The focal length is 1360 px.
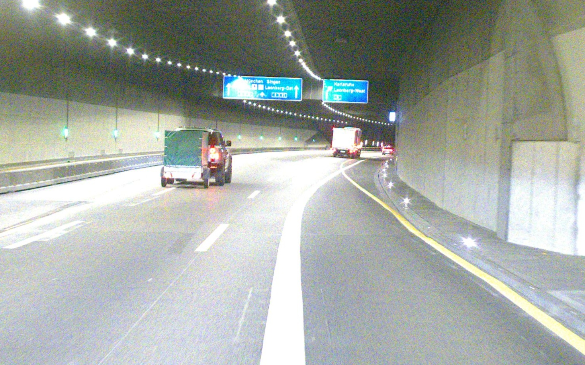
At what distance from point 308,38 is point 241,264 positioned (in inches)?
1229

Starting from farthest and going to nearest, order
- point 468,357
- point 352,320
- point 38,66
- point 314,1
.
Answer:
point 38,66 → point 314,1 → point 352,320 → point 468,357

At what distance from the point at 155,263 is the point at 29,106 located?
43.5 m

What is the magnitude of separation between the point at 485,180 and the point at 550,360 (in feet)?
52.1

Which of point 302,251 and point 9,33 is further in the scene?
point 9,33

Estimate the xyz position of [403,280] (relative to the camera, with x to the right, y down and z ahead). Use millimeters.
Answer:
(1210, 1073, 14937)

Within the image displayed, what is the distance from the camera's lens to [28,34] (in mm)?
52399

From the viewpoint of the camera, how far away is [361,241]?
67.4 ft

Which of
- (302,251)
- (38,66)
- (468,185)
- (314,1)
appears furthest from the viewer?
(38,66)

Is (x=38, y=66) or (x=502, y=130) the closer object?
(x=502, y=130)

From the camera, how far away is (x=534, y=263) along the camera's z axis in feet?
54.3

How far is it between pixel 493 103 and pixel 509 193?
112 inches

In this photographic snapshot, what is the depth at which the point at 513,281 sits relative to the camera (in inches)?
586

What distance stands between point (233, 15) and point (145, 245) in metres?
21.7

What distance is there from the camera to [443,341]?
1060cm

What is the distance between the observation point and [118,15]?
4208cm

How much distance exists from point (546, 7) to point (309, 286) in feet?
25.4

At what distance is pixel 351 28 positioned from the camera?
4287cm

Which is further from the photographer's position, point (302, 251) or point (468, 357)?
point (302, 251)

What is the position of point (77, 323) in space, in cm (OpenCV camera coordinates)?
(-176, 114, 1124)

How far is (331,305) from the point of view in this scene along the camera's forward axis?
41.1ft

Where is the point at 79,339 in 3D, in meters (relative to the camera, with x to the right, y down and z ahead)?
(-1.58, 1.16, 10.20)

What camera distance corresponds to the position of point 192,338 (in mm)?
10467
